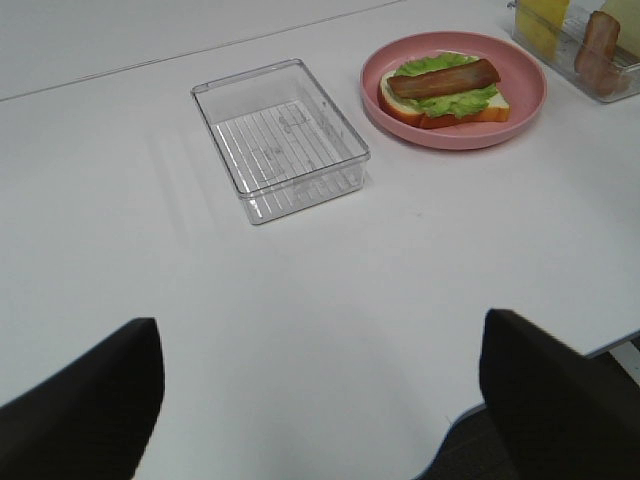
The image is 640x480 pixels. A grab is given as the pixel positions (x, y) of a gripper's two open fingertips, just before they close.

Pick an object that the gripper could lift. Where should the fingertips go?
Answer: [[304, 121], [345, 111]]

